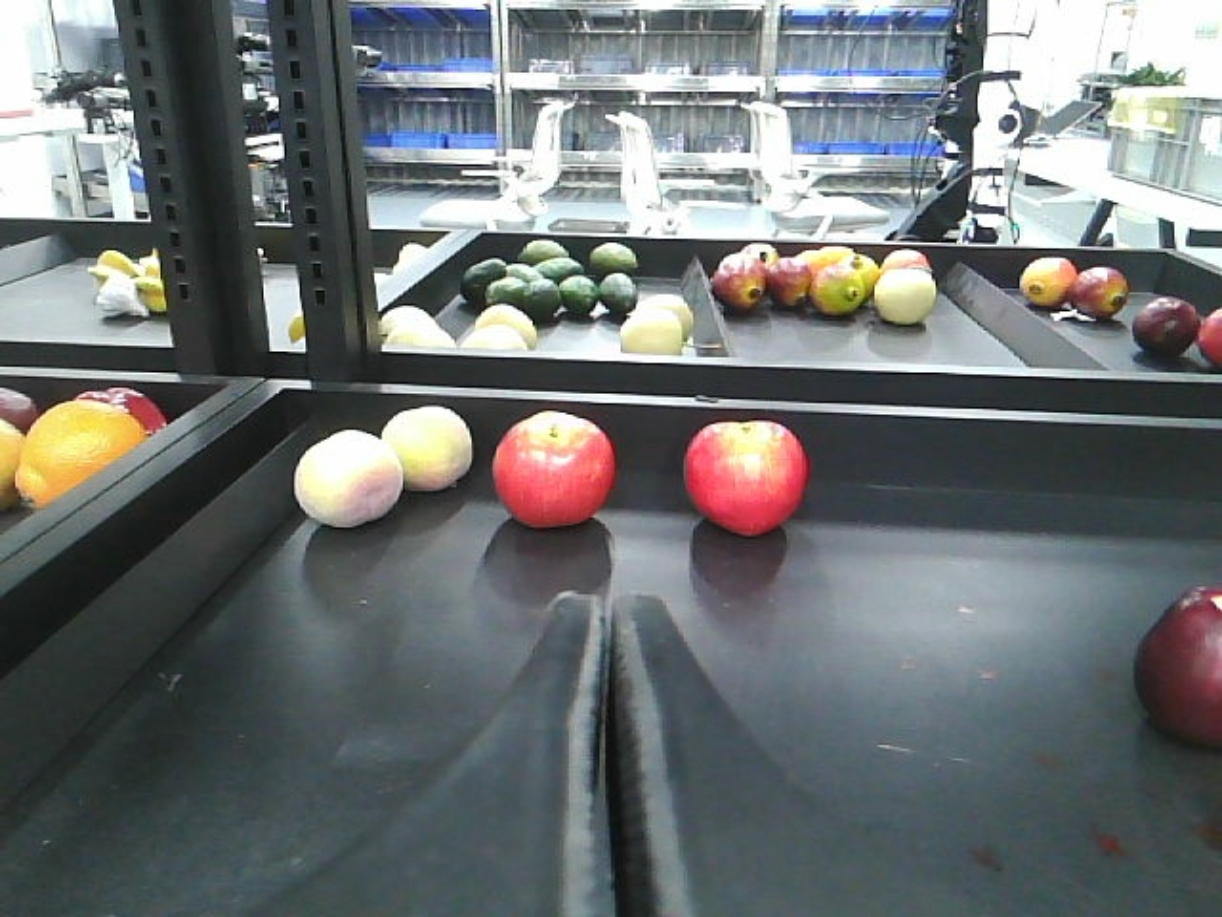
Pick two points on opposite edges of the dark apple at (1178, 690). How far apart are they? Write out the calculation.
True size ≈ 7.5 cm
Opposite edges: (1178, 600), (1178, 740)
Size in the image = 740 - 600 = 140 px
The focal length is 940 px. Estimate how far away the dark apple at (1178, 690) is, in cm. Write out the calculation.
Depth = focal length · true size / size in the image = 940 · 7.5 / 140 = 50.4 cm
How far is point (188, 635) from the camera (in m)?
0.619
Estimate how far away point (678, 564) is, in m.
0.716
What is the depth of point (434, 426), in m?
0.807
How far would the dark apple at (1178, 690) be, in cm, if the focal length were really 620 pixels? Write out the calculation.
Depth = focal length · true size / size in the image = 620 · 7.5 / 140 = 33.2 cm
